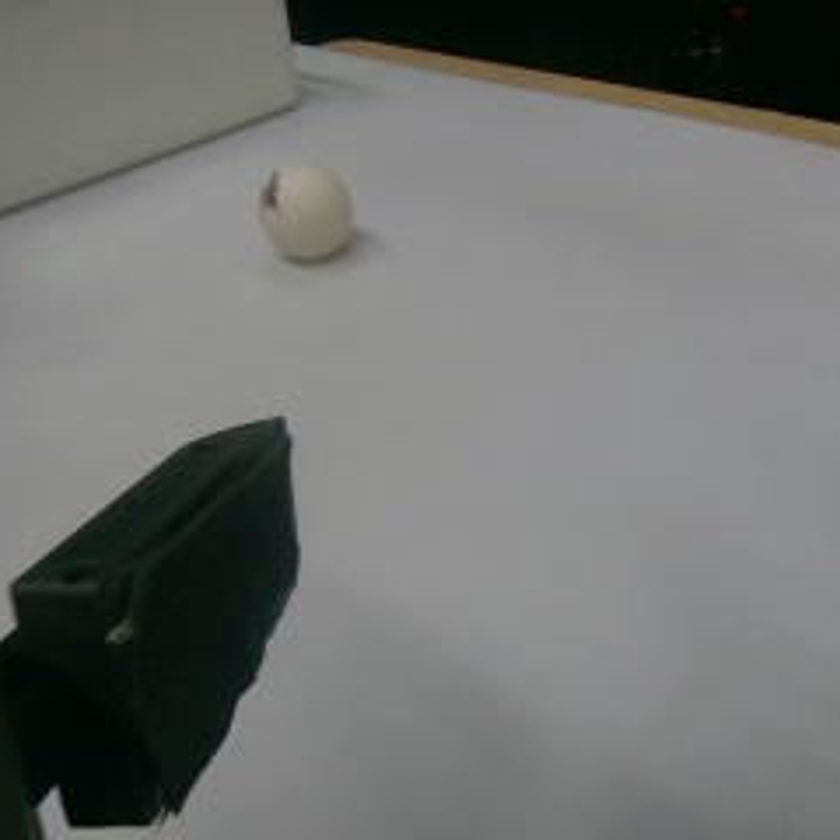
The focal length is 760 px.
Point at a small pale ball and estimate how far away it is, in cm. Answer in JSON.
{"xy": [306, 197], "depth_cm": 31.5}
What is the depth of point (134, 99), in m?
0.413
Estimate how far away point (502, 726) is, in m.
0.169
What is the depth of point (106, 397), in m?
0.267
